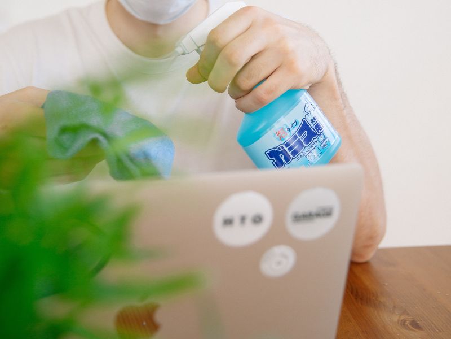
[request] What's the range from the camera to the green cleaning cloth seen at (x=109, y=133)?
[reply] about 54.7 centimetres
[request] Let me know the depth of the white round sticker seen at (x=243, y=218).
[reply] about 53.0 centimetres
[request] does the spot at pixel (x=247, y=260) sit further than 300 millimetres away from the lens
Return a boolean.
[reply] true
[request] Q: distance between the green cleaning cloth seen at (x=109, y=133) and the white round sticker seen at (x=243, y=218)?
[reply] about 12.5 centimetres
